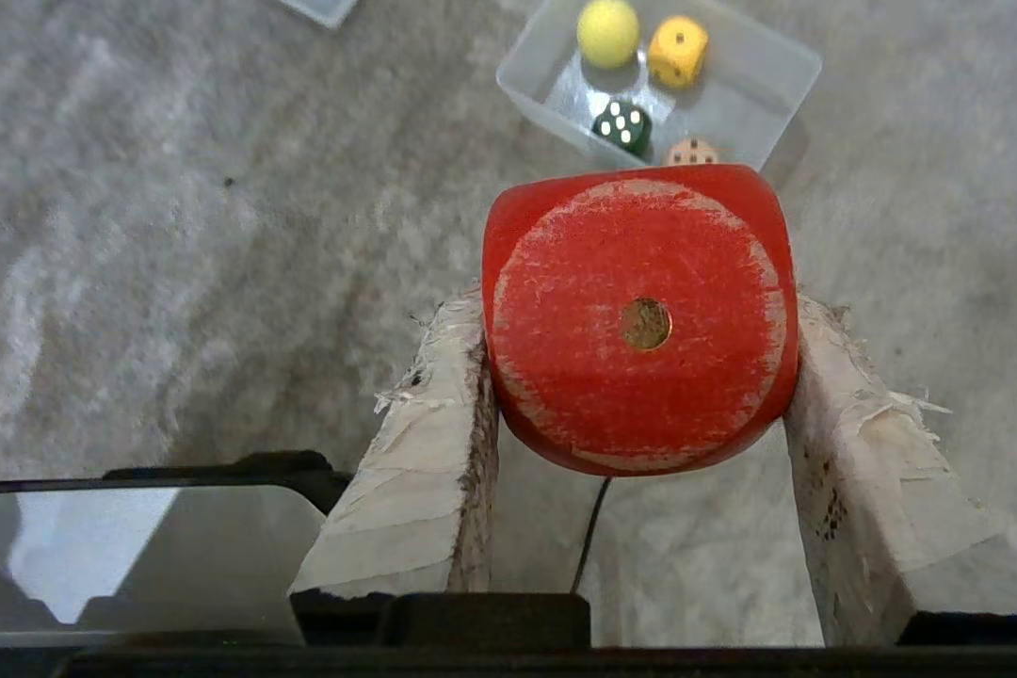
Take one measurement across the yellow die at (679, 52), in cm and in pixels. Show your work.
Physical span ≈ 5.7 cm
Opposite edges: (649, 45), (704, 59)
Apparent span = √((704 − 649)² + (59 − 45)²) = 57 px
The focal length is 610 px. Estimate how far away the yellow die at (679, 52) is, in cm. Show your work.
Depth = focal length × physical span ÷ apparent span = 610 × 5.7 ÷ 57 = 61.0 cm
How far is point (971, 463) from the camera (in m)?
0.591
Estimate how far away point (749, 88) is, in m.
0.631
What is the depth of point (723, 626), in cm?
59.1
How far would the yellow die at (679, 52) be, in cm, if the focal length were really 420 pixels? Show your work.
Depth = focal length × physical span ÷ apparent span = 420 × 5.7 ÷ 57 = 42.0 cm
